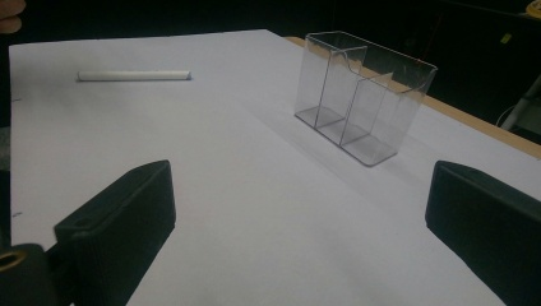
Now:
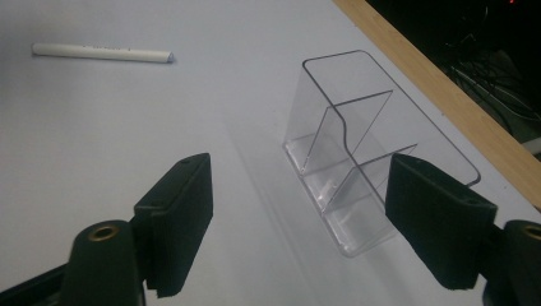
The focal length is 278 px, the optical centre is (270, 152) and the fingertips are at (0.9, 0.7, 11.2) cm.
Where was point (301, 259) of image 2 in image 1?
[335, 171]
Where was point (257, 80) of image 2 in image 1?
[261, 84]
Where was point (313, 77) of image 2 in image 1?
[317, 41]
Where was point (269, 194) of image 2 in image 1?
[294, 139]
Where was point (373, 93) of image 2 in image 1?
[357, 48]
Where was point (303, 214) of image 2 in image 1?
[325, 149]
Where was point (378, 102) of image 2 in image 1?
[361, 54]
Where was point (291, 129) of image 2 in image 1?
[298, 106]
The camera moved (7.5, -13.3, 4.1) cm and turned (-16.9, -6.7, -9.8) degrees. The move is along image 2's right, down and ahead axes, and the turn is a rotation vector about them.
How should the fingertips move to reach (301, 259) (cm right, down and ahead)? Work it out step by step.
In image 1: (335, 171)
Lens distortion: small
Without the rotation = (335, 171) rotated by (16.9, 6.7, 9.8) degrees = (375, 102)
Parallax in y = 102 − 259 = -157 px
Pixels from centre = 102 − 152 = -50 px
Depth = (focal length × move down − pixels from centre × move ahead) ÷ parallax = (278 × (-13.3) − (-50) × 4.1) ÷ (-157) = (-3697.4 − (-205)) ÷ (-157) = -3492.4 ÷ (-157) = 22.2 cm
Right of the camera = (x − centre x) × depth ÷ focal length = (301 − 270) × 22.2 ÷ 278 = 2.5 cm
Down from the camera = (y − centre y) × depth ÷ focal length = (259 − 152) × 22.2 ÷ 278 = 8.5 cm
Offset = (right, down, depth) − fingertips = (2.5, 8.5, 22.2) − (0.9, 0.7, 11.2) = (1.6, 7.8, 11.0) cm
Between the fingers? no
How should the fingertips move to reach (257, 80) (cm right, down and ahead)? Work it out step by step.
In image 1: (261, 84)
Lens distortion: small
Without the rotation = (261, 84) rotated by (16.9, 6.7, 9.8) degrees = (316, -11)
Parallax in y = -11 − 80 = -91 px
Pixels from centre = -11 − 152 = -163 px
Depth = (focal length × move down − pixels from centre × move ahead) ÷ parallax = (278 × (-13.3) − (-163) × 4.1) ÷ (-91) = (-3697.4 − (-668.3)) ÷ (-91) = -3029.1 ÷ (-91) = 33.3 cm
Right of the camera = (x − centre x) × depth ÷ focal length = (257 − 270) × 33.3 ÷ 278 = -1.6 cm
Down from the camera = (y − centre y) × depth ÷ focal length = (80 − 152) × 33.3 ÷ 278 = -8.6 cm
Offset = (right, down, depth) − fingertips = (-1.6, -8.6, 33.3) − (0.9, 0.7, 11.2) = (-2.5, -9.3, 22.1) cm
Between the fingers? no
